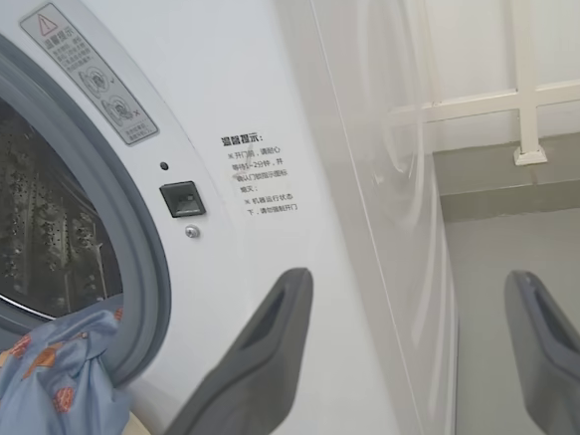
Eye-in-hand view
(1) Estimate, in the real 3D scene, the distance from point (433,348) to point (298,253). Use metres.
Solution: 0.286 metres
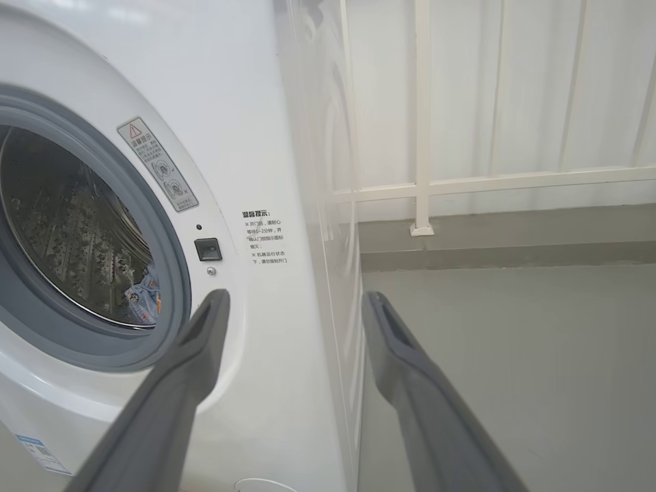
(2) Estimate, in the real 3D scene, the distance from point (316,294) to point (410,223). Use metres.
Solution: 0.925 metres
